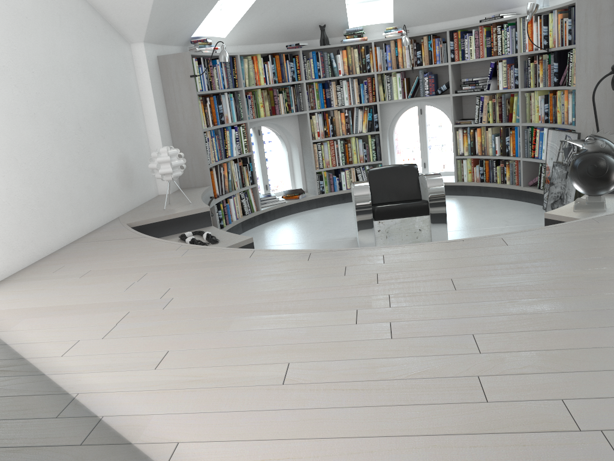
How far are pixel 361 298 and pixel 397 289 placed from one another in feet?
0.55

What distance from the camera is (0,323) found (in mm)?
2426

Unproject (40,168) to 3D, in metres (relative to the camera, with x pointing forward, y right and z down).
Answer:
(3.55, -1.78, -0.30)

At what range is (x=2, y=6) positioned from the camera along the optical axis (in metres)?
3.32

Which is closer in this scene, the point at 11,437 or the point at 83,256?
the point at 11,437

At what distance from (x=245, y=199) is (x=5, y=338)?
4.22 m

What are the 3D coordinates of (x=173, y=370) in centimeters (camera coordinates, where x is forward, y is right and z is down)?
(181, -45, 53)

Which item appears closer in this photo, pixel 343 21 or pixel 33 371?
pixel 33 371

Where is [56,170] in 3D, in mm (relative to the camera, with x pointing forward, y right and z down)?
(3728, -1756, -311)

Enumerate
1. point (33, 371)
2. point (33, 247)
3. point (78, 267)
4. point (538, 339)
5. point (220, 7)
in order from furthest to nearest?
point (220, 7) > point (33, 247) > point (78, 267) > point (33, 371) > point (538, 339)

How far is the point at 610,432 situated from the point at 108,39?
4.65 m

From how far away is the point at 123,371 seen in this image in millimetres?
1841

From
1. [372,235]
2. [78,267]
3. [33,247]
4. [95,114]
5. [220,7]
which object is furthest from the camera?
[220,7]

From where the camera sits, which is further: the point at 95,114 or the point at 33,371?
the point at 95,114

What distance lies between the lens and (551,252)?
8.13 feet

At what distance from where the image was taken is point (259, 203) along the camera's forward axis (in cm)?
652

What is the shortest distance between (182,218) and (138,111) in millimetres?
1352

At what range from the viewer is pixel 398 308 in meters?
2.08

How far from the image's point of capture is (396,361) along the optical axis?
5.56 feet

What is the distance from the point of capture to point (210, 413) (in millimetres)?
1533

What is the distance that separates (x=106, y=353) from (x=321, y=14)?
5.54 m

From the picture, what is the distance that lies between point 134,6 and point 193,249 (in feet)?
7.95

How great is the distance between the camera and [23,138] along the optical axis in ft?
11.2
